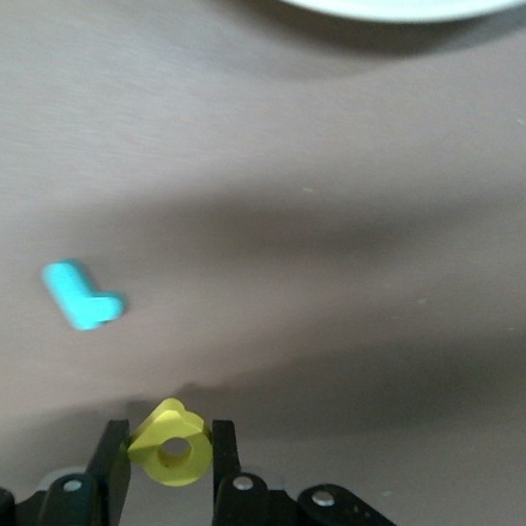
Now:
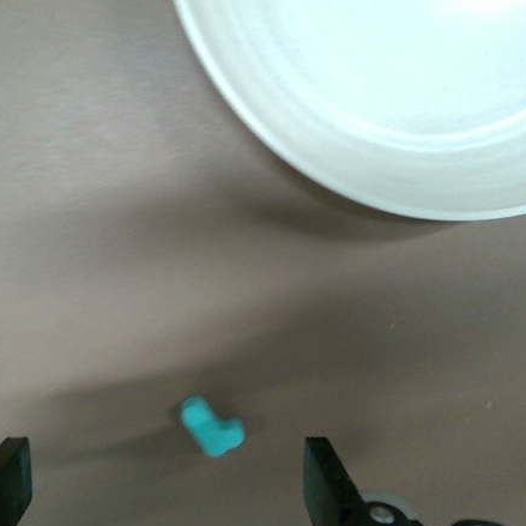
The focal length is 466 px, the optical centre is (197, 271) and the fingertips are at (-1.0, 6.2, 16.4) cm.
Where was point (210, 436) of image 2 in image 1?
[78, 303]
